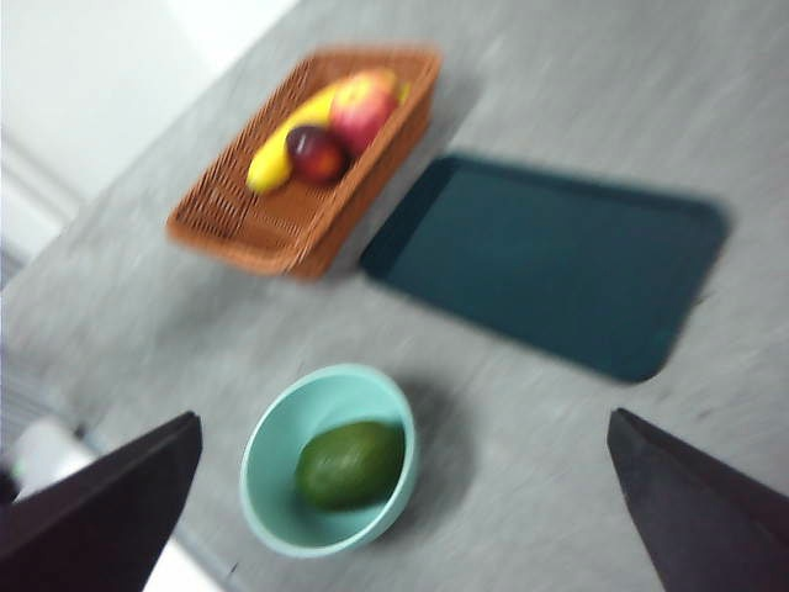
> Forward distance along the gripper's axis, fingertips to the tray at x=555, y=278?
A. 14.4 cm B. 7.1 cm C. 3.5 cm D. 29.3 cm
D. 29.3 cm
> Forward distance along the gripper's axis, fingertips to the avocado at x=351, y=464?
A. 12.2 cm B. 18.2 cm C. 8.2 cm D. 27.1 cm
B. 18.2 cm
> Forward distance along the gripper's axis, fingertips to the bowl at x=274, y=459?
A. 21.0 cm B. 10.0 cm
A. 21.0 cm
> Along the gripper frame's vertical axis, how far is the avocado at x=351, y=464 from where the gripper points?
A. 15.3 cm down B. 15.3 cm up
A. 15.3 cm down
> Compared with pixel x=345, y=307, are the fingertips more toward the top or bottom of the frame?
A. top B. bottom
B. bottom
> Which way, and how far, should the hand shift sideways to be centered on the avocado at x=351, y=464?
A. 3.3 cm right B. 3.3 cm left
B. 3.3 cm left
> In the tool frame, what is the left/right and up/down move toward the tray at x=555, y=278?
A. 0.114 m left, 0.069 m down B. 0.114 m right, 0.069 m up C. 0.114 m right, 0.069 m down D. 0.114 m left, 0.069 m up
C. 0.114 m right, 0.069 m down
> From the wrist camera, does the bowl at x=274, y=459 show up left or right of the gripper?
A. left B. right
A. left
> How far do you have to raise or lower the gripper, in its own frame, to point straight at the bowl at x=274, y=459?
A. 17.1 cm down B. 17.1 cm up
A. 17.1 cm down
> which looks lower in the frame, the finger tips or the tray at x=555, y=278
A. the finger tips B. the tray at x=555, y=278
A. the finger tips
